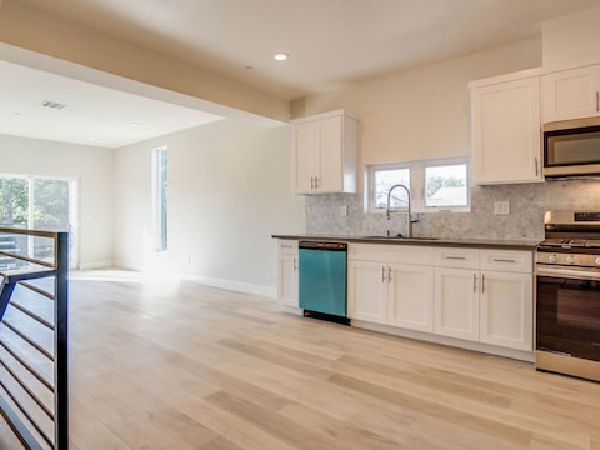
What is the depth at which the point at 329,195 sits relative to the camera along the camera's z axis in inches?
195

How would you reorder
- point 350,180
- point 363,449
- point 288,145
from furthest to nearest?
point 288,145, point 350,180, point 363,449

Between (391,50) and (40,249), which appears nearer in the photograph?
(391,50)

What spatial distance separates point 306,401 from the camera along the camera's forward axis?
2454mm

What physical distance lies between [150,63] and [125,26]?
0.50 meters

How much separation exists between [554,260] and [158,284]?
566cm

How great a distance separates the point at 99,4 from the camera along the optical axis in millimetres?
2951

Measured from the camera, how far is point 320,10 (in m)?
3.06

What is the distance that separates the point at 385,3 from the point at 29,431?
3466mm

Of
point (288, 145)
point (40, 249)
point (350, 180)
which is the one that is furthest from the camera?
point (40, 249)

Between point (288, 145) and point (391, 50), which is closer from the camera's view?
point (391, 50)

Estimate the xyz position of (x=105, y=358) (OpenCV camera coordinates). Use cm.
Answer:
(-158, 108, 318)

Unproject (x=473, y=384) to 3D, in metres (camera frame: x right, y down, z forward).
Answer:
(1.18, 1.09, 2.71)

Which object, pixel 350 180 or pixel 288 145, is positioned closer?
pixel 350 180

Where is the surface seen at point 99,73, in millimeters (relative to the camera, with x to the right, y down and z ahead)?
(-1781, -1347, 3471)

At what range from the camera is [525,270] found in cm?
306

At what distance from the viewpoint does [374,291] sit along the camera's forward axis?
154 inches

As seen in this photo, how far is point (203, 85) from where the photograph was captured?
14.0 feet

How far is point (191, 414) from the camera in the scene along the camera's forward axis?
2.30 metres

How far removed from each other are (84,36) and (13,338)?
280 centimetres

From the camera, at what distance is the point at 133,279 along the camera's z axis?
23.2ft

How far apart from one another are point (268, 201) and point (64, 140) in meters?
5.12

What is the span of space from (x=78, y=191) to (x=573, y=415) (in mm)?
8962
